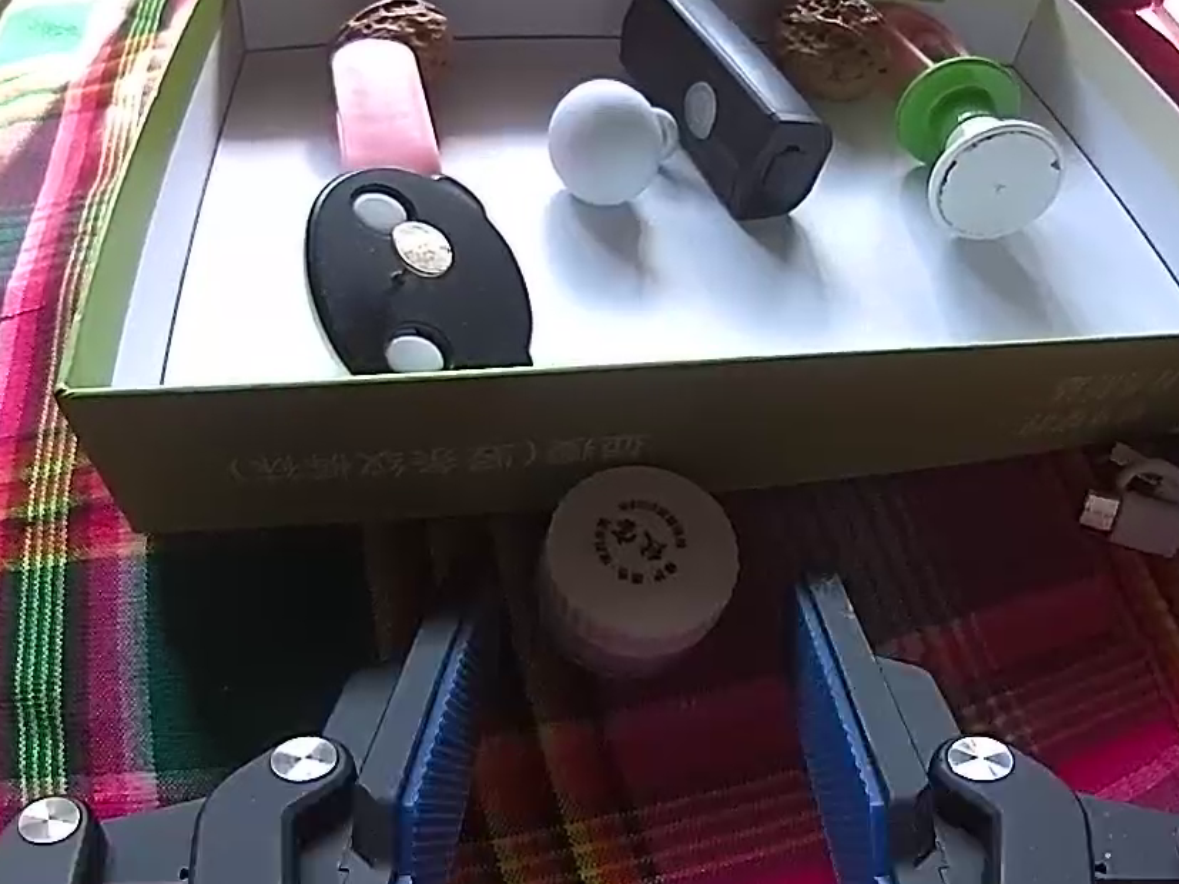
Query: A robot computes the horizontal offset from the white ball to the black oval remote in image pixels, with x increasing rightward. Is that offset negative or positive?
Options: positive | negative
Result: negative
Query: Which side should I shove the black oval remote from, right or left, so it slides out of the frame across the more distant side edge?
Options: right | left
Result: left
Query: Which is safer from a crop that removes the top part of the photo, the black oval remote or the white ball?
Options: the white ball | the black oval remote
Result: the black oval remote
